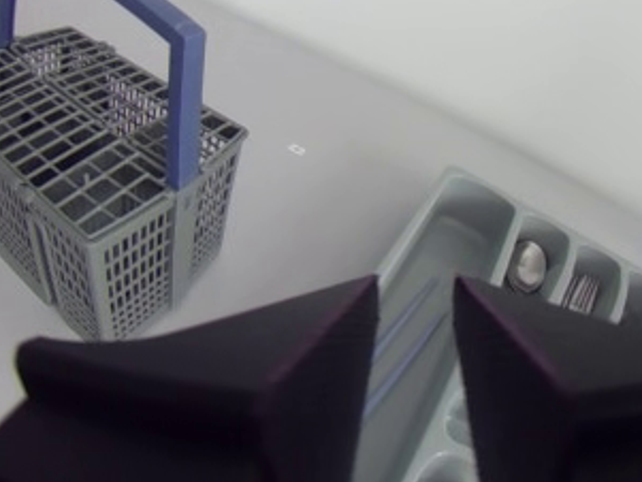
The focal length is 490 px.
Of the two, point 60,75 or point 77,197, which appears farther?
point 60,75

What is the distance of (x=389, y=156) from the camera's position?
1.906 feet

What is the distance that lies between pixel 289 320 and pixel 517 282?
0.414 meters

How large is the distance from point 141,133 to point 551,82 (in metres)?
0.579

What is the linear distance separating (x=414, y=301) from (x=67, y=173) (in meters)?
0.293

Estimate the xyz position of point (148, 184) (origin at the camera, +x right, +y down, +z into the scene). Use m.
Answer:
(-0.099, -0.028, 0.262)

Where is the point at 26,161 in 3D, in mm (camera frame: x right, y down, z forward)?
(-173, -37, 242)

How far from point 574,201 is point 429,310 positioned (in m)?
0.358

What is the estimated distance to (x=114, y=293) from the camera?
252 mm

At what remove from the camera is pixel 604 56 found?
0.560 m

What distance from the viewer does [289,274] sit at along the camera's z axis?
406mm

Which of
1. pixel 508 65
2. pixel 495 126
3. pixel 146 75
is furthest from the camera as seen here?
pixel 495 126

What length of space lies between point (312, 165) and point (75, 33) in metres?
0.283

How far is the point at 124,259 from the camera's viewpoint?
0.248 metres

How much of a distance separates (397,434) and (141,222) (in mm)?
214

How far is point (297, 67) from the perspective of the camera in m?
0.693

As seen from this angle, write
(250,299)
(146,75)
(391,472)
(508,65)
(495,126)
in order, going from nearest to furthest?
(391,472)
(146,75)
(250,299)
(508,65)
(495,126)

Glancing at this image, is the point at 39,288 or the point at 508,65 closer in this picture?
the point at 39,288

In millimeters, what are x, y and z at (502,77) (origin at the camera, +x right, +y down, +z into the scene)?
(264, -239, 649)

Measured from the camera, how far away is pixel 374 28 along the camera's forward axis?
0.697 meters

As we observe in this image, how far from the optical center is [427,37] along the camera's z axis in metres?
0.666

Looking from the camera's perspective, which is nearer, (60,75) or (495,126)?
(60,75)

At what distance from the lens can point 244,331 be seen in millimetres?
67
